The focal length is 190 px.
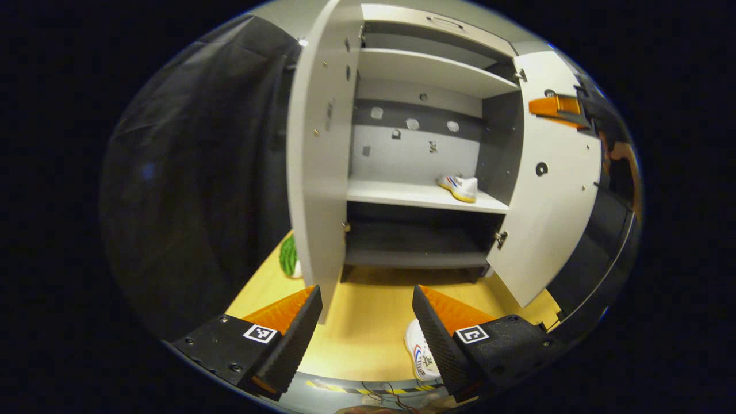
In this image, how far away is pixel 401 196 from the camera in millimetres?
462

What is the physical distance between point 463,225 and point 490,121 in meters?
0.487

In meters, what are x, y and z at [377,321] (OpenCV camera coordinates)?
(0.023, 0.322, 0.384)

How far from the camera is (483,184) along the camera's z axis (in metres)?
0.558

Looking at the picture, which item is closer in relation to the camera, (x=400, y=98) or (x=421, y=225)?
(x=400, y=98)

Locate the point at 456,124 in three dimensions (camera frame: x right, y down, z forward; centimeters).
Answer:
(33.6, -36.4, 57.1)

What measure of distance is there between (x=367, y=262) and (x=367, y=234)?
0.513 feet

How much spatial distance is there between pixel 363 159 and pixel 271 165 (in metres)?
0.538

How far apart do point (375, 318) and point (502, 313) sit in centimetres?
41.1

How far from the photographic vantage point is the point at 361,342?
317 mm

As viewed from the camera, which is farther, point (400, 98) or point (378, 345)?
point (400, 98)

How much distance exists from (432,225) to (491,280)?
351 mm

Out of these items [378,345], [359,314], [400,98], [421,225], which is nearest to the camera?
[378,345]

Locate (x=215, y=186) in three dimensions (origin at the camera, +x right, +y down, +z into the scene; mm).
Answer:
(-536, -93, 480)

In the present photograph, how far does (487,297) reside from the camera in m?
0.442

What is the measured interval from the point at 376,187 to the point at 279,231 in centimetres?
77.4

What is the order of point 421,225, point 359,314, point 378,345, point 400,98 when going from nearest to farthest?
point 378,345, point 359,314, point 400,98, point 421,225

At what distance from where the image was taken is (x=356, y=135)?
610mm

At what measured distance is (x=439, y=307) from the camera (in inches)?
3.91

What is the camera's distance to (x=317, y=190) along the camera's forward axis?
0.224 metres

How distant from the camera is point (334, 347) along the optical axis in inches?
11.95

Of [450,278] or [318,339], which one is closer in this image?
[318,339]

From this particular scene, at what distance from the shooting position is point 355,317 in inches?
15.60
